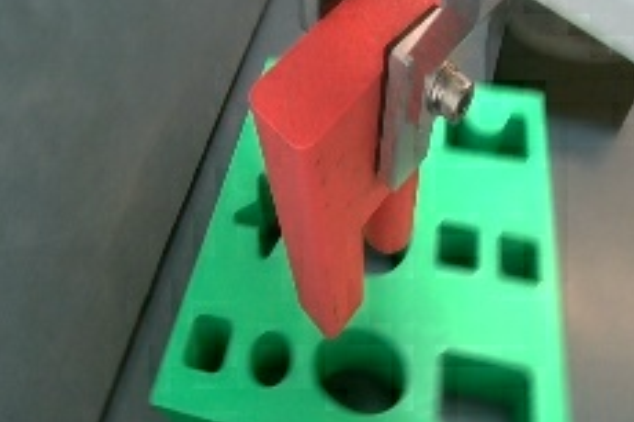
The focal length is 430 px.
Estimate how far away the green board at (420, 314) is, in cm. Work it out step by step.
Real span ≈ 23.7 cm
Edges: (172, 334), (557, 303)
Apparent span = √((557 − 172)² + (334 − 303)²) = 386 px
Depth = focal length × real span ÷ apparent span = 430 × 23.7 ÷ 386 = 26.4 cm
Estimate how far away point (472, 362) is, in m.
0.257
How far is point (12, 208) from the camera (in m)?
0.275
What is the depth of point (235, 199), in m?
0.311
